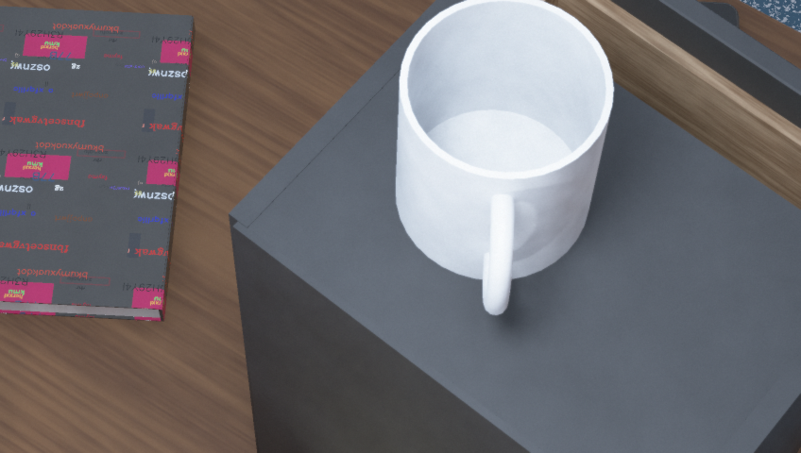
* **point (467, 185) depth from viewpoint (centimeters):** 85.0
* **camera range to the mug at (505, 120) (centimeters):** 95.7
* **point (143, 234) z distance from camera (centimeters):** 127.1
* **straight-line distance the mug at (505, 120) to point (143, 234) (centimeters):** 38.1
* **point (698, 217) depth from viewpoint (centimeters):** 94.1
* **camera-to-point (60, 251) distance (centimeters):** 126.5
* **point (17, 181) range from camera (centimeters):** 128.6
